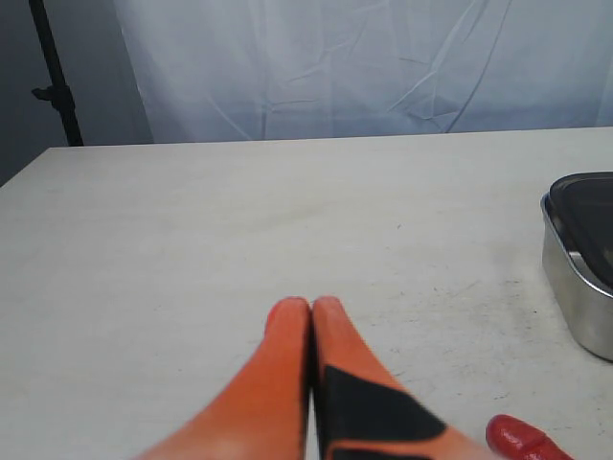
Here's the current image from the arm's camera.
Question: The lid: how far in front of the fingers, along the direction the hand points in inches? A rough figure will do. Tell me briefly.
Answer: 10 inches.

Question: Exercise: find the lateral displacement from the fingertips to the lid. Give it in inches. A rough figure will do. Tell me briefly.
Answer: Just about 8 inches to the right.

